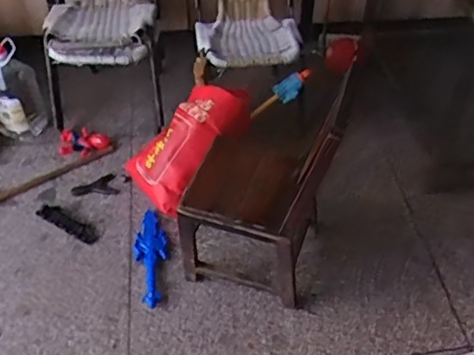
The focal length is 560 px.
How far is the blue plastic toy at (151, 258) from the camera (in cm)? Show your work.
Edge pixels: (150, 208), (150, 308)
Physical span: about 28.8 cm
Span in pixels = 308 - 208 = 100 px
Distance = focal length * physical span / span in pixels = 560 * 28.8 / 100 = 161.3 cm
